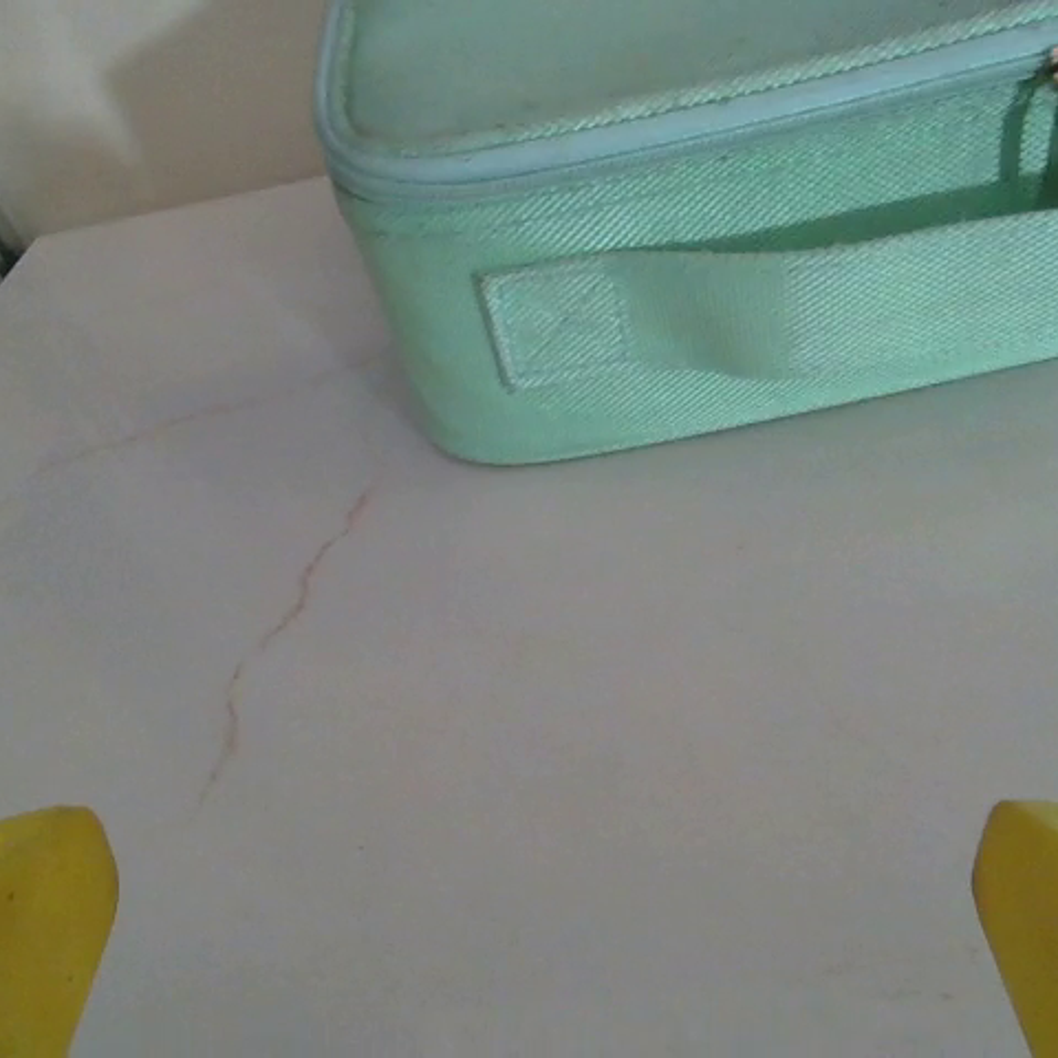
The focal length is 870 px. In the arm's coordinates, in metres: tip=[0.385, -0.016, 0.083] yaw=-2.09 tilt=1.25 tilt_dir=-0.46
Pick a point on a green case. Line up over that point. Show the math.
Green case: at (644, 221)
Spot straight below the gripper: (617, 1033)
Error right in the image ≈ 0.025 m
Error up in the image ≈ 0.128 m
Image right, in the arm's axes = (cos(yaw), sin(yaw)) = (cos(-2.09), sin(-2.09)) = (-0.496, -0.868)
Image up, in the arm's axes = (-sin(yaw), cos(yaw)) = (0.868, -0.496)
Move = error right * image right + error up * image up = 0.025 * (-0.496, -0.868) + 0.128 * (0.868, -0.496) = (0.099, -0.085) m
Goal = tip + move = (0.385, -0.016) + (0.099, -0.085) = (0.484, -0.101) m
Length of the move = sqrt(0.099^2 + (-0.085)^2) = 0.130 m
Lined up to begin with (within 0.02 m)? 0.130 >= 0.02, so no
